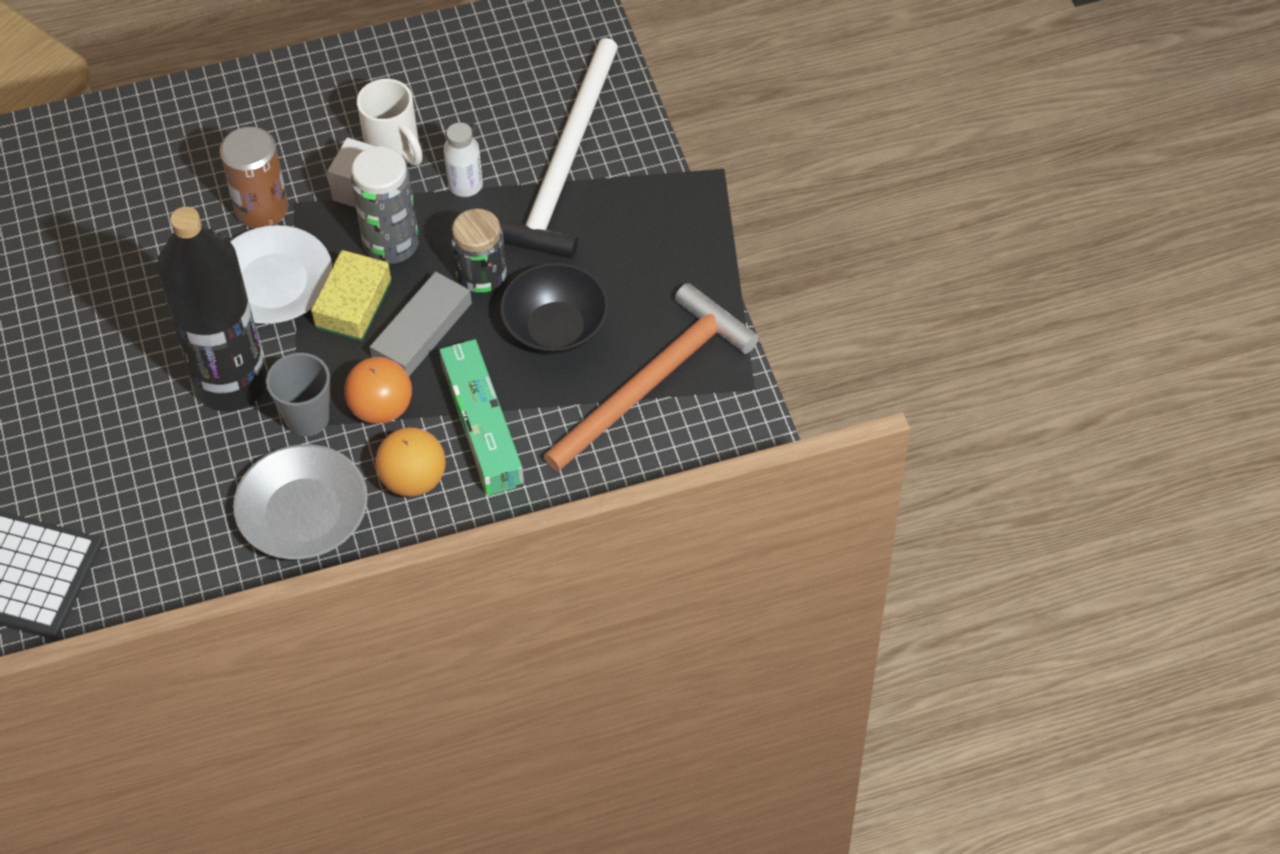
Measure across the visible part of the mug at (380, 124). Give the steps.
Actual size ~ 6.5 cm
Opposite edges: (362, 128), (414, 119)
Apparent size = sqrt((414 - 362)**2 + (128 - 119)**2) = 53 px
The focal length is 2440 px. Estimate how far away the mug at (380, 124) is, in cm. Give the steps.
Depth = focal length * actual size / apparent size = 2440 * 6.5 / 53 = 299.2 cm
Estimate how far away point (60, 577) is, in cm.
270.3
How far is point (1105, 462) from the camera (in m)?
3.798
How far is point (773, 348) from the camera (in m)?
3.924
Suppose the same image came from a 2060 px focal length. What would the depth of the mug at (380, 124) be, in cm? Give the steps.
Depth = focal length * actual size / apparent size = 2060 * 6.5 / 53 = 252.6 cm
